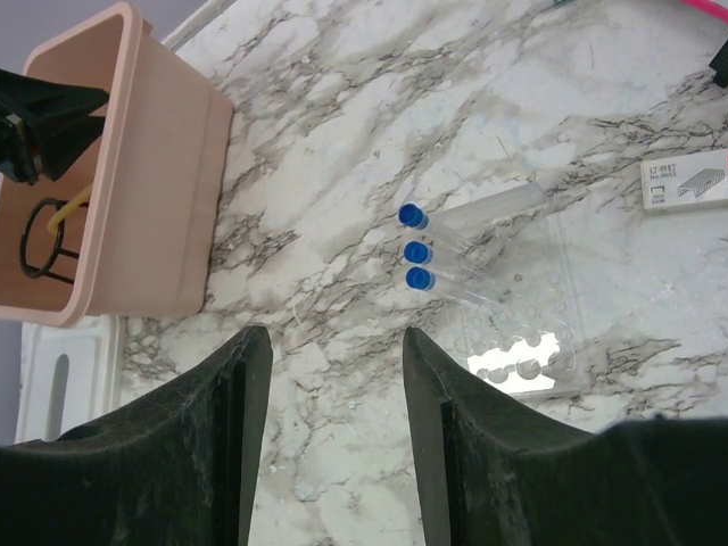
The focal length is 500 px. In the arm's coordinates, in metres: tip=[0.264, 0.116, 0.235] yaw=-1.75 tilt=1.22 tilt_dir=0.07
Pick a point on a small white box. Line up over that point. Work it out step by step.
Small white box: at (709, 179)
Spot straight below the gripper: (536, 375)
Error right in the image ≈ 0.112 m
Error up in the image ≈ 0.103 m
Image right, in the arm's axes = (cos(yaw), sin(yaw)) = (cos(-1.75), sin(-1.75)) = (-0.178, -0.984)
Image up, in the arm's axes = (-sin(yaw), cos(yaw)) = (0.984, -0.178)
Move = error right × image right + error up × image up = 0.112 × (-0.178, -0.984) + 0.103 × (0.984, -0.178) = (0.081, -0.129) m
Goal = tip + move = (0.264, 0.116) + (0.081, -0.129) = (0.345, -0.013) m
Distance to move = √(0.081² + (-0.129)²) = 0.152 m
Lined up before moving (within 0.02 m)? 0.152 ≥ 0.02, so no
